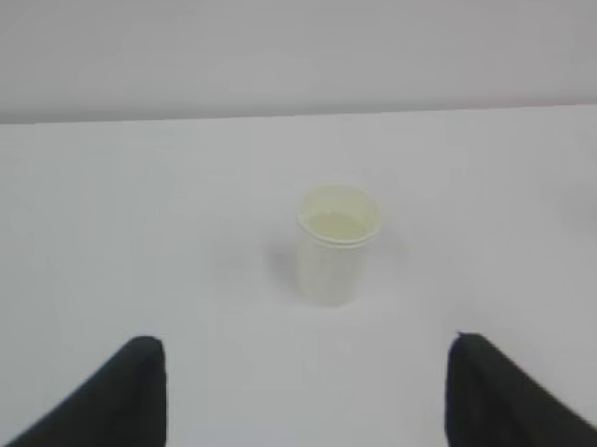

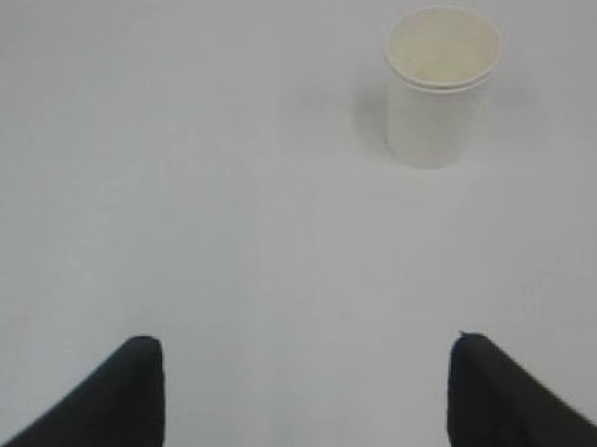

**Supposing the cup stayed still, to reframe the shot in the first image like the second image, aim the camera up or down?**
Down.

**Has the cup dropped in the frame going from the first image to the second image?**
No.

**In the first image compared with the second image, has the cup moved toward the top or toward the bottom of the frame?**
Toward the bottom.

